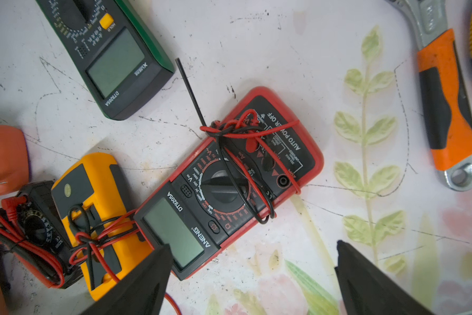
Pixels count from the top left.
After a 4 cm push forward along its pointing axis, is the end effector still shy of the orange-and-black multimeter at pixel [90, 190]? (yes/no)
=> Yes.
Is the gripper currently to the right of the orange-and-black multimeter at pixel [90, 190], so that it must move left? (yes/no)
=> Yes.
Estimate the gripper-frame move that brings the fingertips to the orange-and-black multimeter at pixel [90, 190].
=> It's 166 mm to the left, 25 mm down and 83 mm forward.
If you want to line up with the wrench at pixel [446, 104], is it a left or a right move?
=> Right, judging by the image.
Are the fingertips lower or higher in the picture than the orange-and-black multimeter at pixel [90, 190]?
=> The fingertips are lower in the picture.
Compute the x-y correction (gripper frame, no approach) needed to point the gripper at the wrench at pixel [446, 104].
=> In the gripper's frame, pointing the fingers straight at the wrench at pixel [446, 104] calls for a shift of 153 mm to the right and 57 mm up.
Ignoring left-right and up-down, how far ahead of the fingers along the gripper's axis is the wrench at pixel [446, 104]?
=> I'd say 80 mm.
